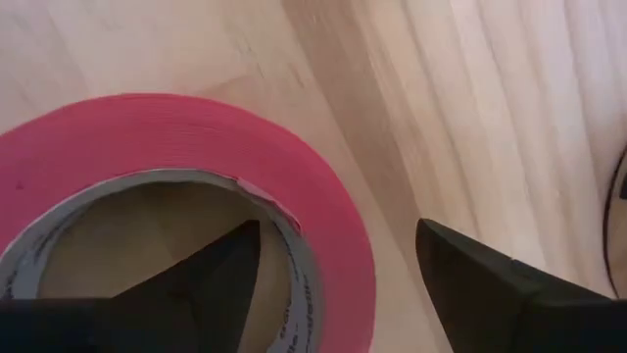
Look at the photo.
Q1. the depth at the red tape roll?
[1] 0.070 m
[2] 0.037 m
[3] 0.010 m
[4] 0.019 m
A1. 1

